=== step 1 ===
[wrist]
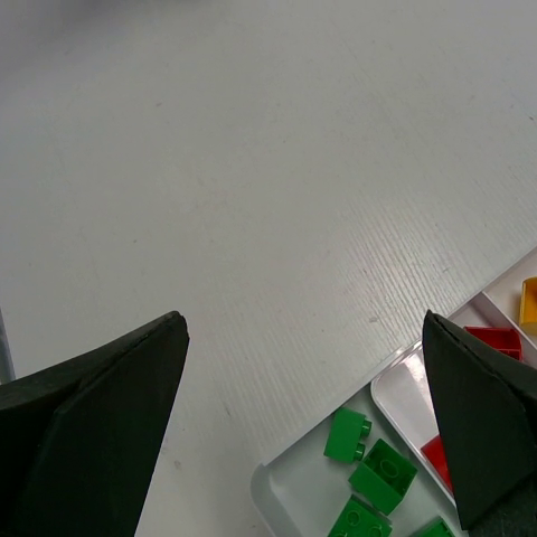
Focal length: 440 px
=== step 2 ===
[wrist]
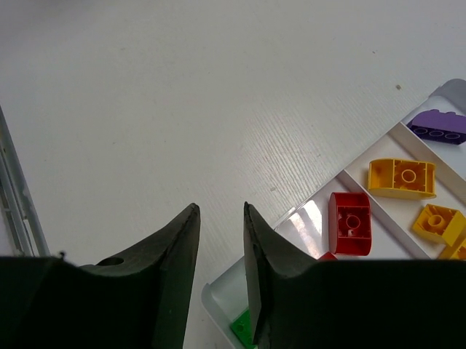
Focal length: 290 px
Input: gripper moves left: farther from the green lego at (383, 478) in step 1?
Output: yep
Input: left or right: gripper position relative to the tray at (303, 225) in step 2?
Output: left
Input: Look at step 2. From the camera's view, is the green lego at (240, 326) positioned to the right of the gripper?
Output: yep
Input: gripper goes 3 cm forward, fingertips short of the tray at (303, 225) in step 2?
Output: yep
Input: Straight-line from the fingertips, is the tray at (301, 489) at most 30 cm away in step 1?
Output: yep
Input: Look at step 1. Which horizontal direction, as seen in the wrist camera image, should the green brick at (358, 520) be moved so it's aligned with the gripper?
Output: left
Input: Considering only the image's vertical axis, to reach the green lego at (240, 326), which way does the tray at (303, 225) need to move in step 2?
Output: down
